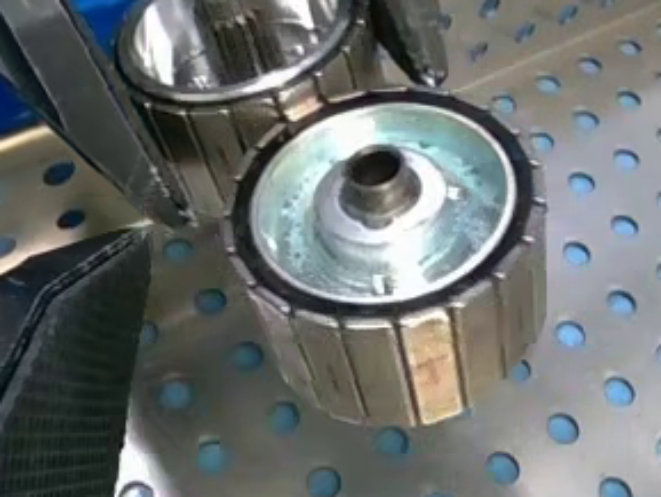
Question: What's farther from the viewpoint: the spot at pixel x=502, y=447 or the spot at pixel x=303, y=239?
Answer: the spot at pixel x=502, y=447

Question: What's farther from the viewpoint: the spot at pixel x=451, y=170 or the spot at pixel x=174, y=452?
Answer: the spot at pixel x=174, y=452

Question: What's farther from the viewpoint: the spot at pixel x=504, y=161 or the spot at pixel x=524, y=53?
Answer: the spot at pixel x=524, y=53

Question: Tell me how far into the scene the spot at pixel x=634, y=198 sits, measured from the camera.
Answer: 205 mm

